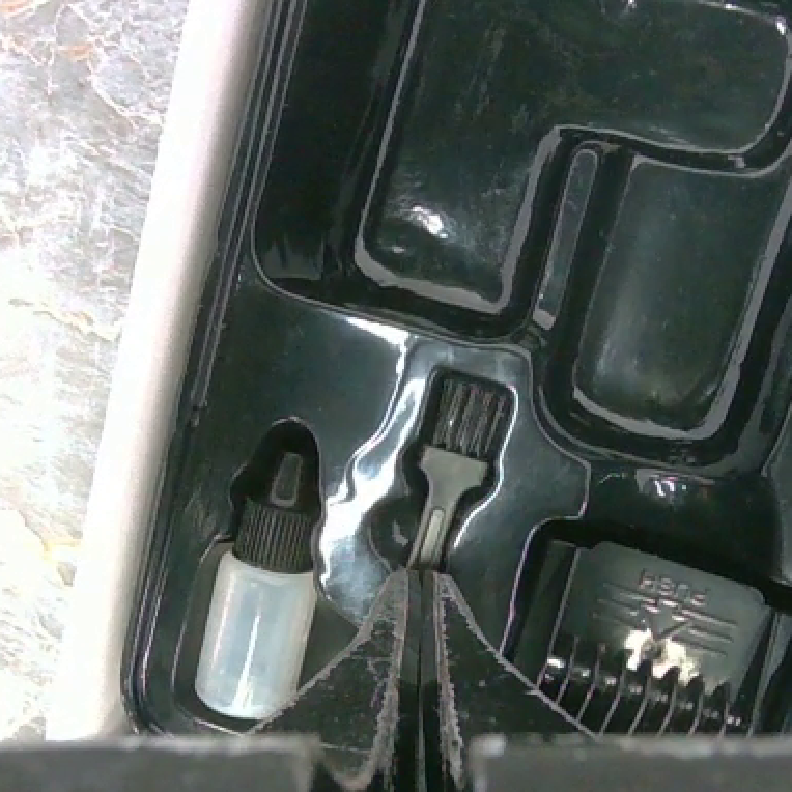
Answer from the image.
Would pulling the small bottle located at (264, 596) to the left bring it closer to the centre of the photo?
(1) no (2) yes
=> (1) no
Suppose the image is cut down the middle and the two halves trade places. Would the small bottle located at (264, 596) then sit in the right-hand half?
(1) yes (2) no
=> (1) yes
